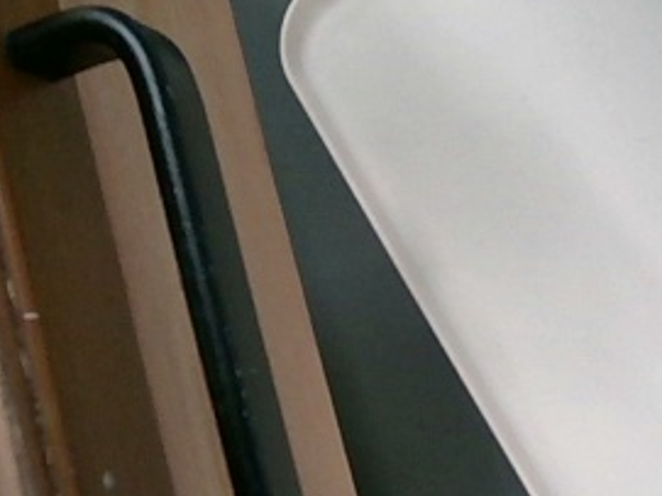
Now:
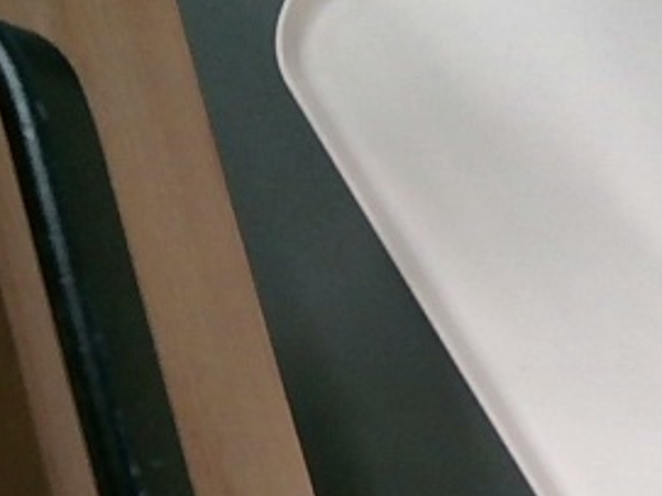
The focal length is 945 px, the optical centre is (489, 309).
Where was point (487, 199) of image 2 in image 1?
[470, 191]
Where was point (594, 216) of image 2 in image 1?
[567, 208]
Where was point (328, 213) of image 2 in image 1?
[324, 202]
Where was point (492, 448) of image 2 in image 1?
[470, 417]
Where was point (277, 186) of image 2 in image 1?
[277, 176]
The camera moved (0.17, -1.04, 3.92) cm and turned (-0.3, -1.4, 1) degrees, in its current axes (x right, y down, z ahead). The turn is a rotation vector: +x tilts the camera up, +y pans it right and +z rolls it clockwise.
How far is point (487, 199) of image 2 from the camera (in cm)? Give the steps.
Same point in image 1: (470, 191)
Lens distortion: small
Corrected for the turn = (470, 191) rotated by (0.3, 1.4, -1) degrees = (491, 186)
Parallax in y = 186 - 199 = -13 px
Pixels from centre = 186 - 309 = -123 px
Depth = (focal length * move down - pixels from centre * move ahead) / parallax = (945 * (-1.04) - (-123) * 3.92) / (-13) = (-982.8 - (-482.16)) / (-13) = -500.64 / (-13) = 38.5 cm
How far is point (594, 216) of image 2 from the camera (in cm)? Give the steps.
Same point in image 1: (567, 208)
Lens distortion: small
Corrected for the turn = (567, 208) rotated by (0.3, 1.4, -1) degrees = (589, 201)
Parallax in y = 201 - 216 = -15 px
Pixels from centre = 201 - 309 = -108 px
Depth = (focal length * move down - pixels from centre * move ahead) / parallax = (945 * (-1.04) - (-108) * 3.92) / (-15) = (-982.8 - (-423.36)) / (-15) = -559.44 / (-15) = 37.3 cm
